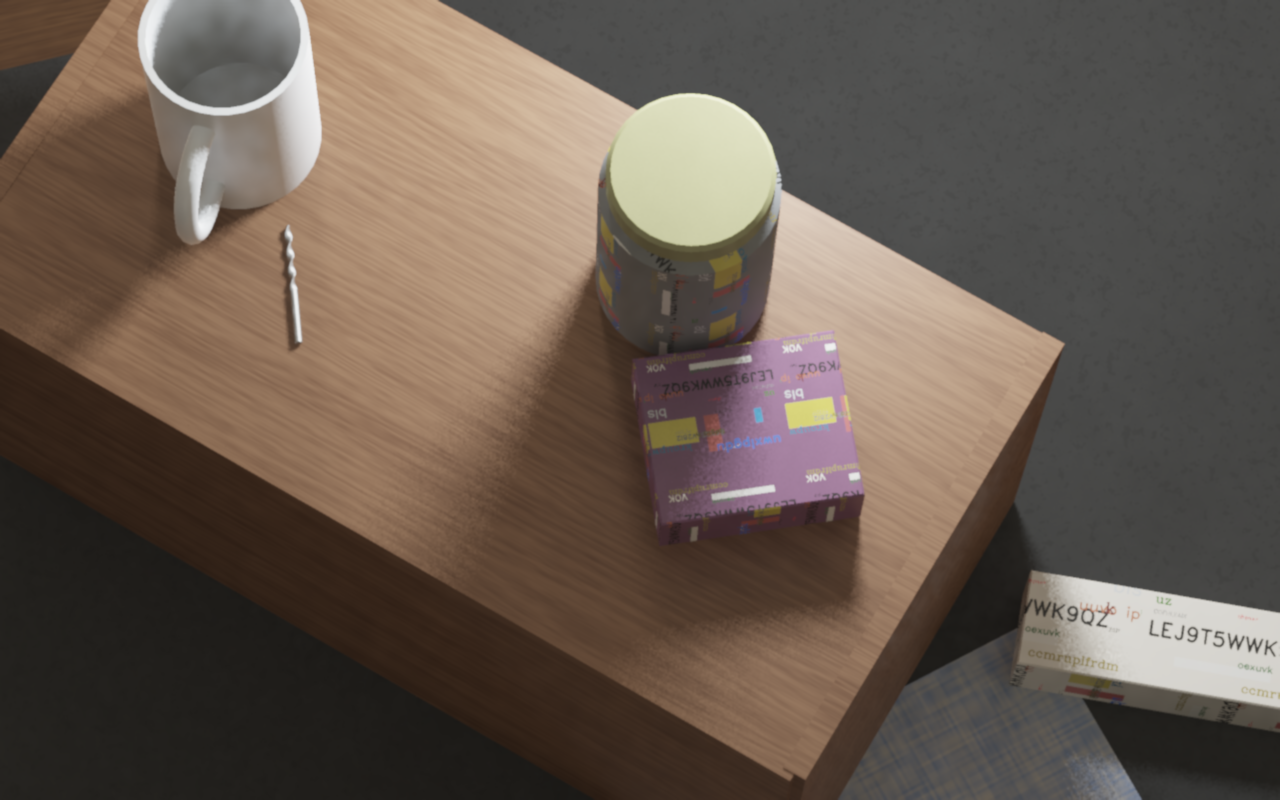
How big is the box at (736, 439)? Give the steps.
Physical size ≈ 8.7 cm
Edge pixels: (644, 453), (850, 422)
Apparent size = √((850 - 644)² + (453 - 422)²) = 208 px
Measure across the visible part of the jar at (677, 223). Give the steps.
Physical size ≈ 7.3 cm
Edge pixels: (597, 222), (777, 226)
Apparent size = √((777 - 597)² + (226 - 222)²) = 180 px
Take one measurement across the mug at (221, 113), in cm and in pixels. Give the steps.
Physical size ≈ 6.9 cm
Edge pixels: (155, 125), (316, 96)
Apparent size = √((316 - 155)² + (125 - 96)²) = 164 px
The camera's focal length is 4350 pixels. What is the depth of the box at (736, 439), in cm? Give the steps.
Depth = focal length · physical size / apparent size = 4350 · 8.7 / 208 = 181.9 cm
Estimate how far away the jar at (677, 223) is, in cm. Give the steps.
Depth = focal length · physical size / apparent size = 4350 · 7.3 / 180 = 176.4 cm
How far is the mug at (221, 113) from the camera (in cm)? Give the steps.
Depth = focal length · physical size / apparent size = 4350 · 6.9 / 164 = 183.0 cm
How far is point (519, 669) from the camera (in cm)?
187.4
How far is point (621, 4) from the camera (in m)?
2.14
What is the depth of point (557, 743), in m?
1.95
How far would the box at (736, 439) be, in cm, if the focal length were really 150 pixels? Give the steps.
Depth = focal length · physical size / apparent size = 150 · 8.7 / 208 = 6.3 cm
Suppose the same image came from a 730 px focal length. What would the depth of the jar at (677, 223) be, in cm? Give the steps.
Depth = focal length · physical size / apparent size = 730 · 7.3 / 180 = 29.6 cm
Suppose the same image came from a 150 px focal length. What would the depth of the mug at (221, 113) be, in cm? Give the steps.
Depth = focal length · physical size / apparent size = 150 · 6.9 / 164 = 6.3 cm
